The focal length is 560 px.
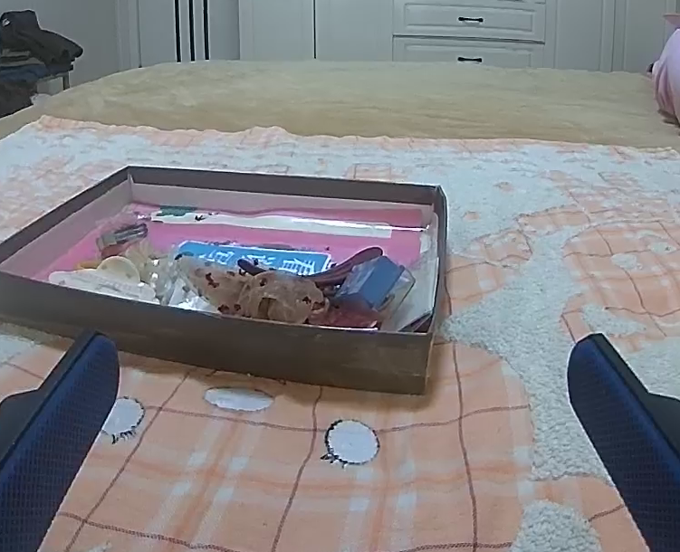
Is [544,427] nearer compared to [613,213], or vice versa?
[544,427]

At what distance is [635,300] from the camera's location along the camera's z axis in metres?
0.355

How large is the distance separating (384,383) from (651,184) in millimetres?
478

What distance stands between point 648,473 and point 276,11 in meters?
2.884

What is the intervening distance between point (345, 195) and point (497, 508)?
32.6 centimetres

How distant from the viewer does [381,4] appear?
2527 mm

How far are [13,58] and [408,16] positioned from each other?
1.934m

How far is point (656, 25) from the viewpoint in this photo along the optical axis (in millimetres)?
2399

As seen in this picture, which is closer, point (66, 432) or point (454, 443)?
point (66, 432)

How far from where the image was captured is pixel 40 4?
230.7 cm

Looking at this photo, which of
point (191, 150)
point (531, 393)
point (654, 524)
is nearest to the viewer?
point (654, 524)

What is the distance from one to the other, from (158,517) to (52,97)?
46.97 inches

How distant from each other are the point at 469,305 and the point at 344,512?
0.187 m

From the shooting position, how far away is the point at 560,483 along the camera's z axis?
0.218m

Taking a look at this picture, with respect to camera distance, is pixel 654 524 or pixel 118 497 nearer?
pixel 654 524

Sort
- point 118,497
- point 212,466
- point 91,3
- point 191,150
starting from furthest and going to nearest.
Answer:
point 91,3 → point 191,150 → point 212,466 → point 118,497

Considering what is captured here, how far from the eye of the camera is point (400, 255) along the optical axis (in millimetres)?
434

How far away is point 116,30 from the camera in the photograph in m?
3.159

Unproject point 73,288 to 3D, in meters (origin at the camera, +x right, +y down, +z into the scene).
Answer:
(-0.162, 0.012, 0.313)

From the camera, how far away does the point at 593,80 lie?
1480mm

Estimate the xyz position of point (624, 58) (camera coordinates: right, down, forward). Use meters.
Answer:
(1.522, -1.102, 2.504)

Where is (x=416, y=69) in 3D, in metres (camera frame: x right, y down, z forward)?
(0.230, -0.607, 1.553)

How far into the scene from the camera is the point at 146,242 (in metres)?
0.369
